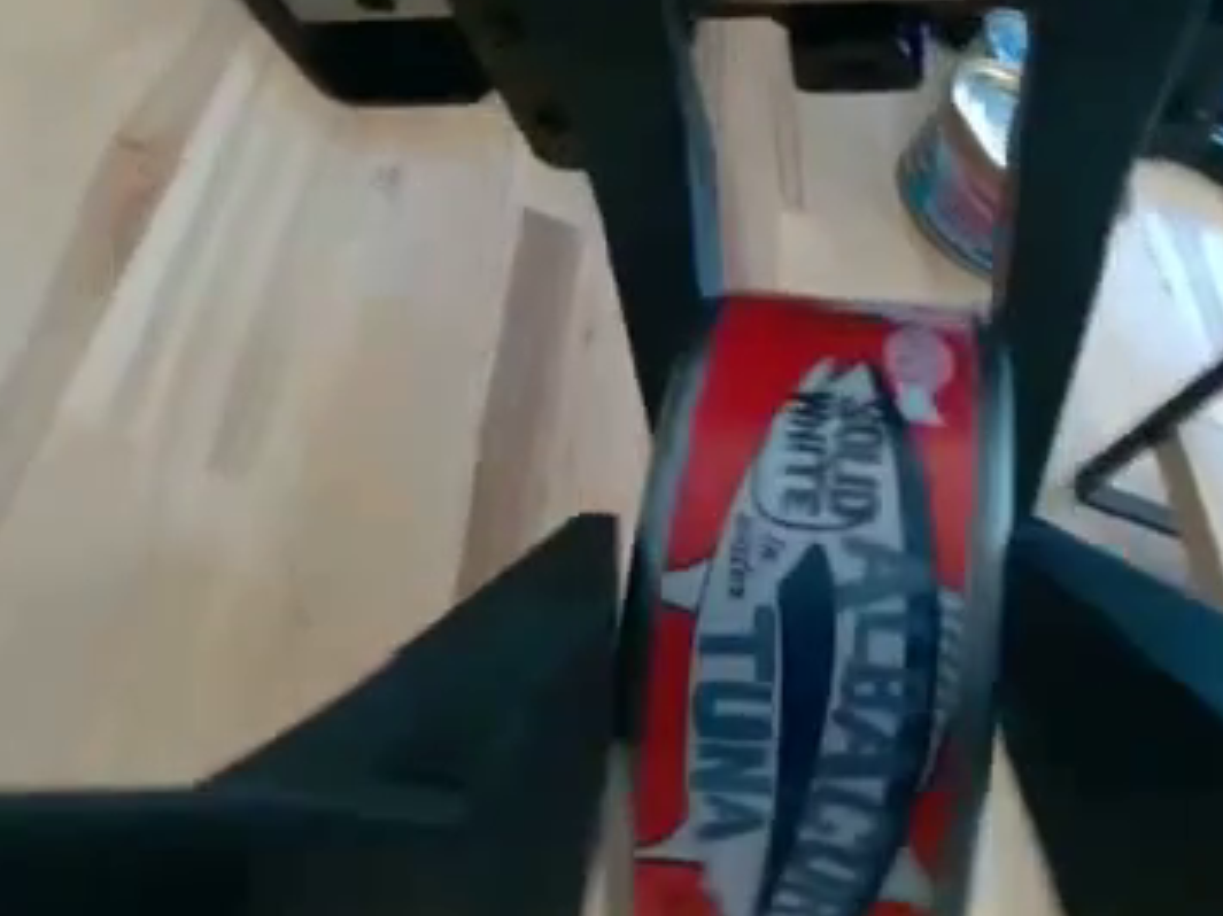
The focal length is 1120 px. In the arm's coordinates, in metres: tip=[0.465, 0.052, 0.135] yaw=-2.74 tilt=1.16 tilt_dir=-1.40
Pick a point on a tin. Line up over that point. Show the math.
Tin: pixel (821, 535)
Going straight down, the gripper lands at: (820, 558)
Gap right in the image ~ -0.009 m
Gap up in the image ~ -0.009 m, after correcting for the viewing angle (in raw pixels, the point is above the landing spot)
Image right, in the arm's axes = (cos(yaw), sin(yaw)) = (cos(-2.74), sin(-2.74)) = (-0.920, -0.391)
Image up, in the arm's axes = (-sin(yaw), cos(yaw)) = (0.391, -0.920)
Move = gap right * image right + gap up * image up = -0.009 * (-0.920, -0.391) + (-0.009) * (0.391, -0.920) = (0.005, 0.012) m
Target = tip + move = (0.465, 0.052) + (0.005, 0.012) = (0.470, 0.064) m
Length of the move = sqrt(0.005**2 + 0.012**2) = 0.013 m
Already lined up (within 0.02 m)? 0.013 < 0.02, so yes
